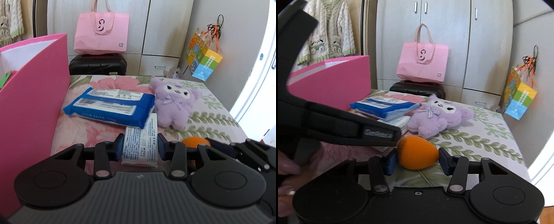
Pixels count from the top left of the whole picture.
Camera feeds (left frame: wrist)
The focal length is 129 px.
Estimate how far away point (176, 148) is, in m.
0.093
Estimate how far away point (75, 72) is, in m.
0.656
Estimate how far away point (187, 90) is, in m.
0.224
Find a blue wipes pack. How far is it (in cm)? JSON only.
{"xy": [112, 107], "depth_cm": 16.7}
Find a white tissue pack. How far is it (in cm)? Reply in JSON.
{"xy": [141, 144], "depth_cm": 13.4}
